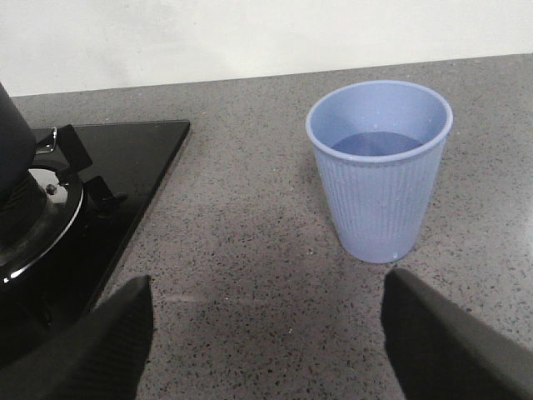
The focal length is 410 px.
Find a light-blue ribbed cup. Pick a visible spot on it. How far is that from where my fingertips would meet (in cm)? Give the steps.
Where the fingertips would meet: pixel (272, 302), depth: about 11.7 cm
Light-blue ribbed cup: pixel (378, 195), depth: about 23.2 cm
Ahead = object depth - fingertip depth = 23.2 - 11.7 = 11.5 cm
Right of the fingertips: about 6.1 cm
Down from the fingertips: about -2.9 cm
Distance = sqrt(ahead^2 + right^2 + down^2) = sqrt(11.5^2 + 6.1^2 + (-2.9)^2) = 13.3 cm
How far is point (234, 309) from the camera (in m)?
0.286
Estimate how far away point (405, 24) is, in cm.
45.9
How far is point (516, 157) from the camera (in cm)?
34.6
